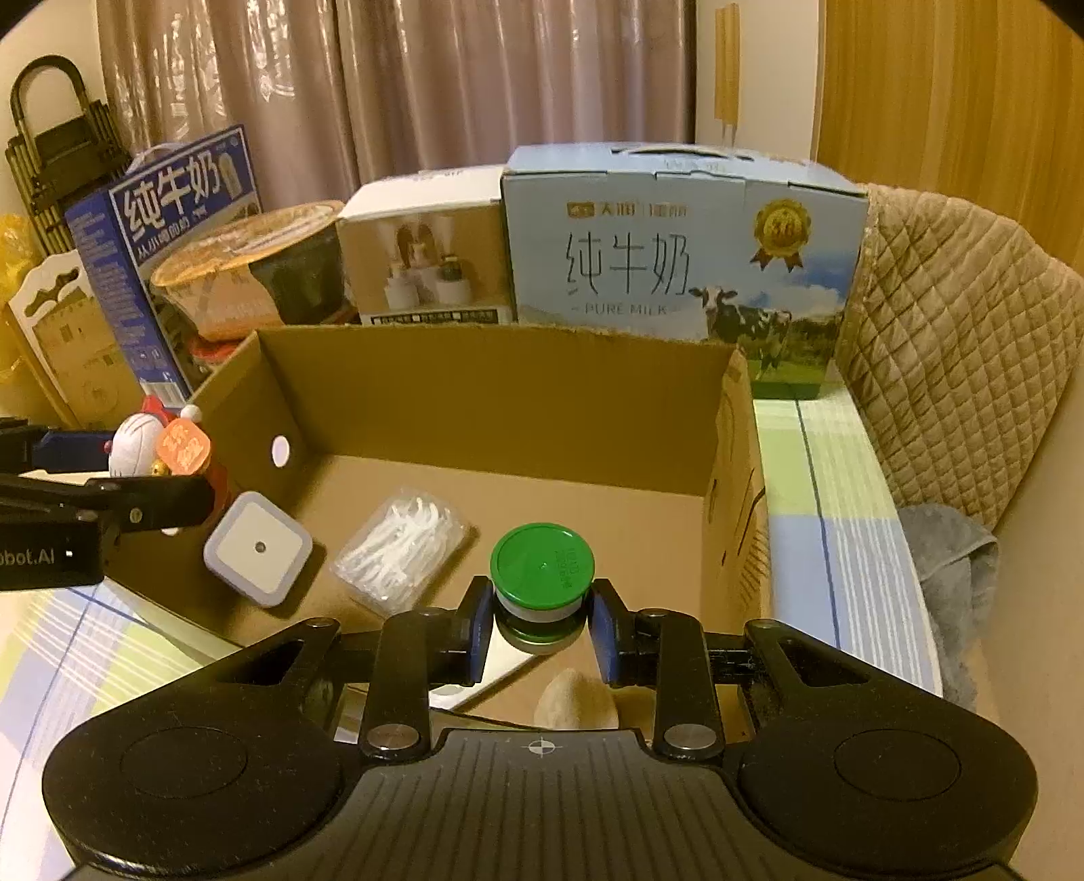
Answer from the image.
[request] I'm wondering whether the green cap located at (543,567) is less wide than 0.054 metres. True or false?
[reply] true
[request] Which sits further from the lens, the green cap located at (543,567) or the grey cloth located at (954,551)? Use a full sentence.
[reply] As for the grey cloth located at (954,551) and the green cap located at (543,567), the farther away is the grey cloth.
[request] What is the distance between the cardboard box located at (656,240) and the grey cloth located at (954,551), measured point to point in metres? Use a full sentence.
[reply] The real-world distance between the cardboard box located at (656,240) and the grey cloth located at (954,551) is approximately 0.563 metres.
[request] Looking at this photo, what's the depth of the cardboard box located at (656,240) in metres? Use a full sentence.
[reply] The distance between the camera and the cardboard box located at (656,240) comes out to 0.324 metres.
